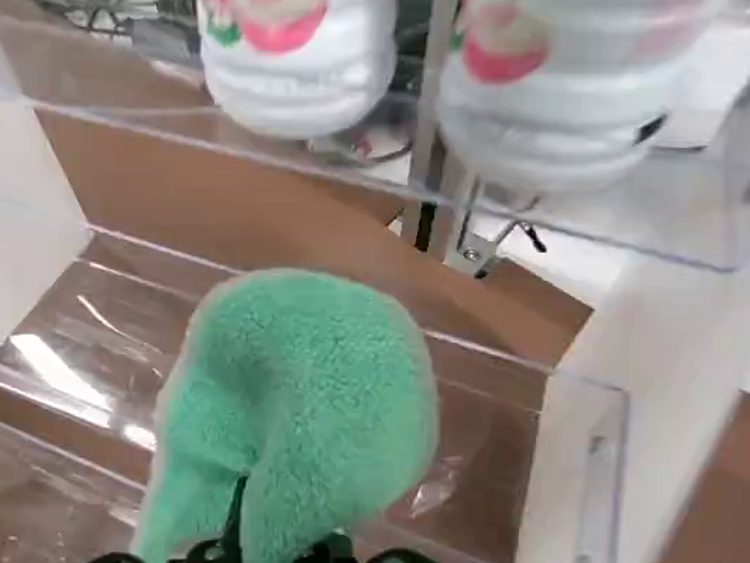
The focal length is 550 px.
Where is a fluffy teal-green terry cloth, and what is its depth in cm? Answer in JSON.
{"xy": [299, 390], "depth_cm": 12.0}
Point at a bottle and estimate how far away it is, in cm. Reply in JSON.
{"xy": [296, 41], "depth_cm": 14.2}
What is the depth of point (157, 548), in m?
0.143
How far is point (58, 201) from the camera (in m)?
0.375
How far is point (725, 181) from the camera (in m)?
0.150
